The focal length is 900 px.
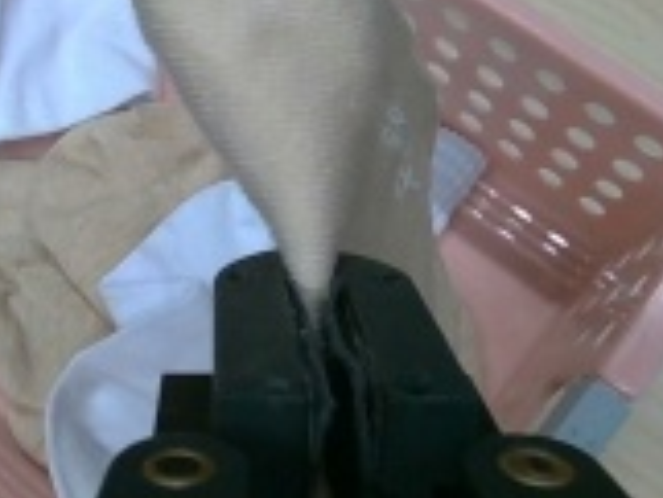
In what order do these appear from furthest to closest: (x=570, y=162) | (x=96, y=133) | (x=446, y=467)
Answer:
(x=96, y=133) → (x=570, y=162) → (x=446, y=467)

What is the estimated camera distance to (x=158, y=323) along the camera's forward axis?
25.2 cm

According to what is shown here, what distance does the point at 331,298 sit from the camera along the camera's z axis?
4.29 inches

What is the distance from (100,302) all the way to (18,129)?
0.069m

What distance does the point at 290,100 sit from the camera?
0.105 m

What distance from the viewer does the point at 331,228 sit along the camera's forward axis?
11.3cm

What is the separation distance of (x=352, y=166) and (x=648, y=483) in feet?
0.696

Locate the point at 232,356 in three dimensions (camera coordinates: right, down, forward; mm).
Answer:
(-10, 10, 85)

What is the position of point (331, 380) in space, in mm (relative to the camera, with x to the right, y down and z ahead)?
(0, 14, 92)

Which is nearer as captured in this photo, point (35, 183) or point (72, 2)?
point (35, 183)

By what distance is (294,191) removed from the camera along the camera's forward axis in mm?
108

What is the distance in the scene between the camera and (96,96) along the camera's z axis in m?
0.302

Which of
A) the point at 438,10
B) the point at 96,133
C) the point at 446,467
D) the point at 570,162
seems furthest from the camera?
the point at 96,133

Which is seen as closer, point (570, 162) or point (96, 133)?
point (570, 162)

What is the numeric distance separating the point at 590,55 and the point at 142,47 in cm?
15.2

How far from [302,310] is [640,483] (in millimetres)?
214

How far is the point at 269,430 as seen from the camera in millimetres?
79

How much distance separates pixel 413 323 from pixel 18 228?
0.765ft

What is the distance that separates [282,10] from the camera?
10.2cm

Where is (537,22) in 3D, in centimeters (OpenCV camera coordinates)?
(5.1, -5.7, 23.3)

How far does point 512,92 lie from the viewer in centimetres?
26.1

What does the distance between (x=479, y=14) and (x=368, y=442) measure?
18.1cm
